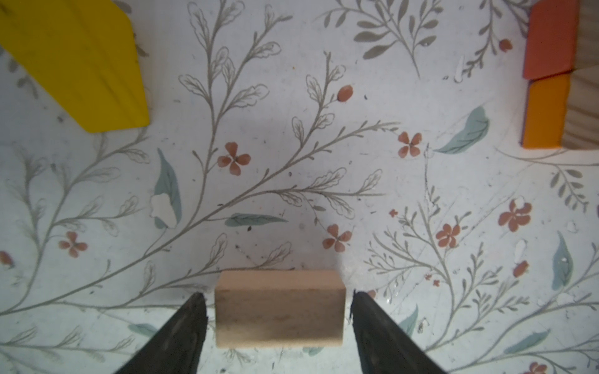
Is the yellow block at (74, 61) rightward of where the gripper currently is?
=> No.
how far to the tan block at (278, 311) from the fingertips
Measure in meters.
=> 0.002 m.
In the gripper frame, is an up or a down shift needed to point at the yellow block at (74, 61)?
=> Up.
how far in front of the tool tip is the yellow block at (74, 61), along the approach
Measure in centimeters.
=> 2.0 cm.
